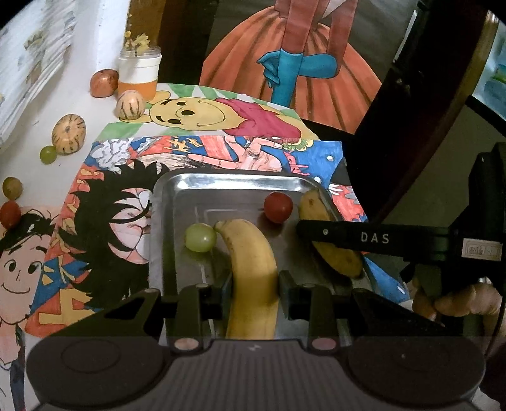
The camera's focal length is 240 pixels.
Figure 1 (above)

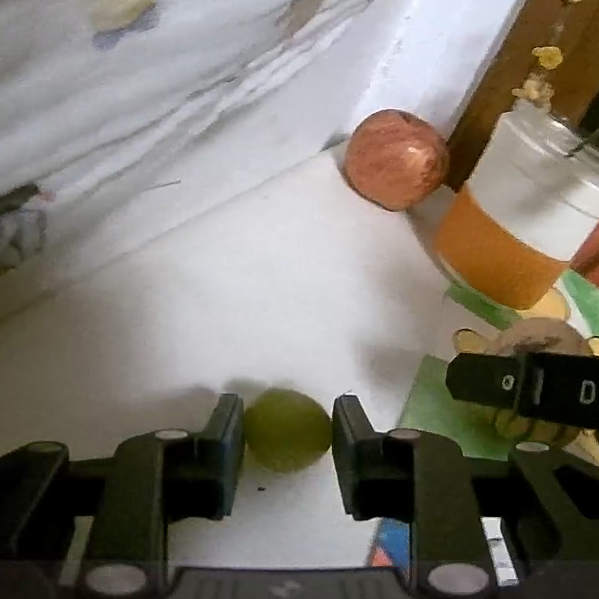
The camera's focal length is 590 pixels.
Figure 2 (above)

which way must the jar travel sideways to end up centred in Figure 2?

left

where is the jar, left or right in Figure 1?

left

